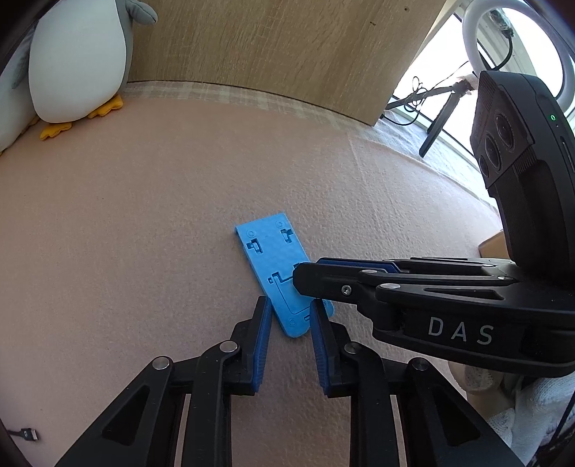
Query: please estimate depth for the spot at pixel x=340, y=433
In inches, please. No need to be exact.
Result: 4in
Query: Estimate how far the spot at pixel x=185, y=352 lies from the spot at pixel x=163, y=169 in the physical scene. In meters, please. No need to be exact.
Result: 0.13m
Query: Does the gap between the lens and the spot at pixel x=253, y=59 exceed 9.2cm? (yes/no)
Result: yes
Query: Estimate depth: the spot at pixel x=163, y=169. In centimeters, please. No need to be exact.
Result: 15cm
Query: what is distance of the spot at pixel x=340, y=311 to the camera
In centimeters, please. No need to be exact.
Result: 15cm
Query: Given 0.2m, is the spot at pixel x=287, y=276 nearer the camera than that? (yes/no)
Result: yes
